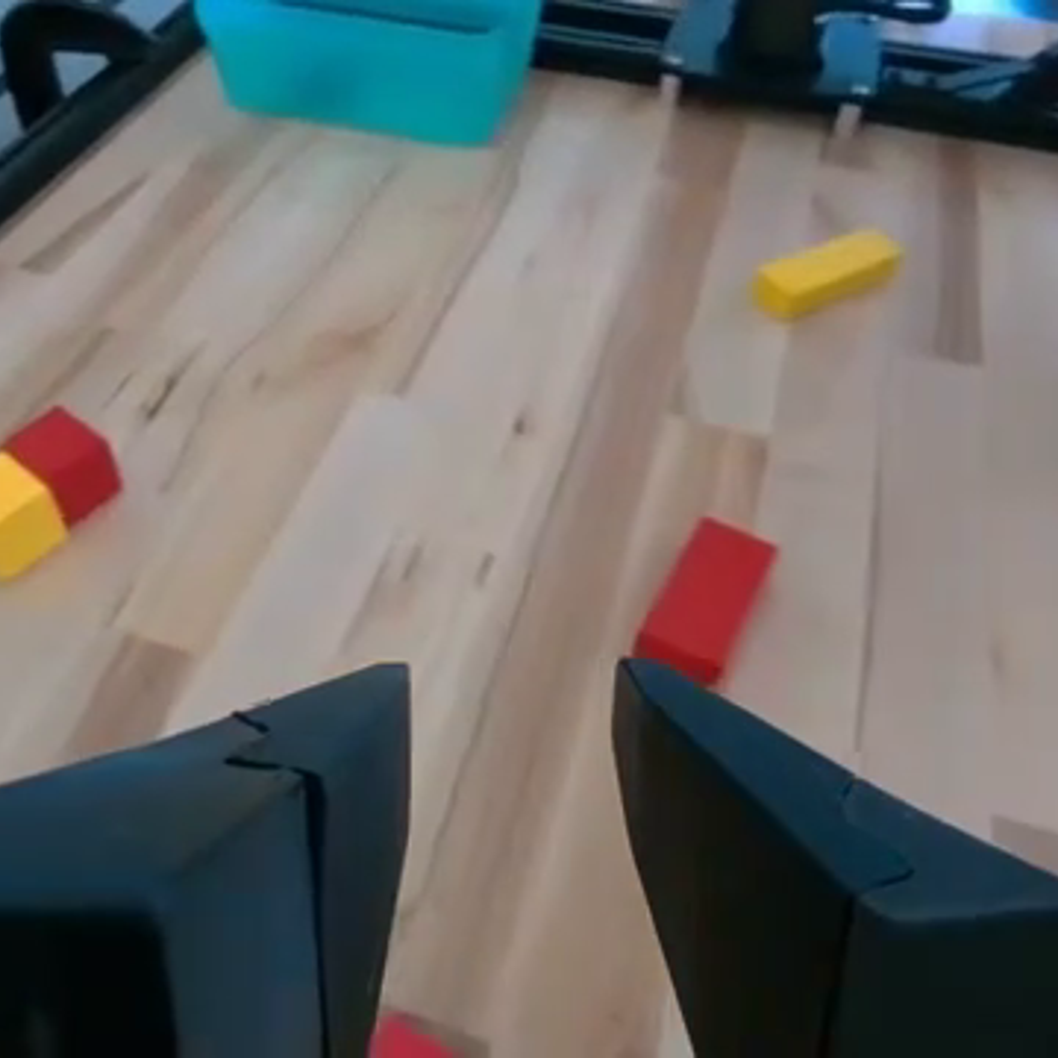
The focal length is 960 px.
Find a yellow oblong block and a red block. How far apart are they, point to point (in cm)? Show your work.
Yellow oblong block: at (827, 274), depth ≈ 45.6 cm
Red block: at (700, 606), depth ≈ 33.4 cm
Offset across the image ≈ 18.0 cm
Depth offset = 45.6 − 33.4 = 12.2 cm
Straight-line distance = √(offset across the image² + depth offset²) = √(18.0² + 12.2²) = 21.7 cm
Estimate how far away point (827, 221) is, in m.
0.510
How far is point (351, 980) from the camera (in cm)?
7.3
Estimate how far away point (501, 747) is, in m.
0.316
